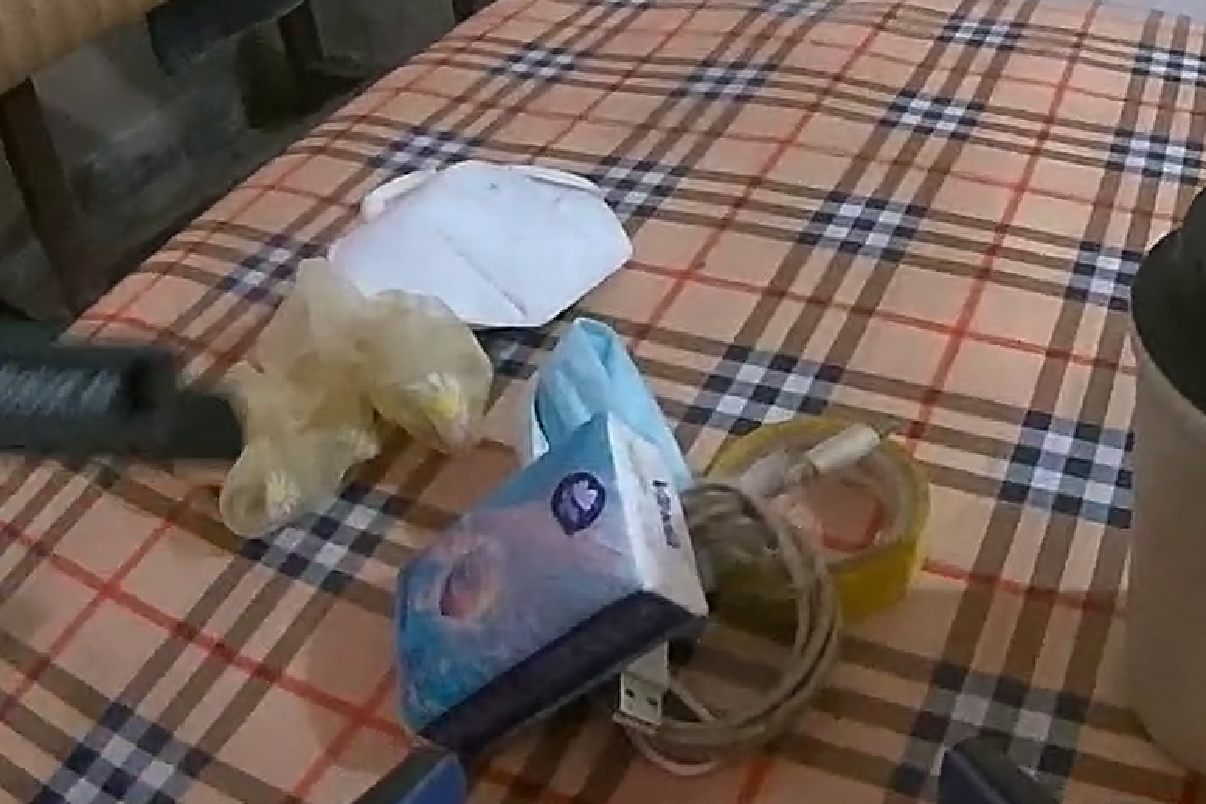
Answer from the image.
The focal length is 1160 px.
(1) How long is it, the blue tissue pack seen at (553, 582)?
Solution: 7.7 centimetres
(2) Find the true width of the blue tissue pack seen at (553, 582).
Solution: 5.0 centimetres
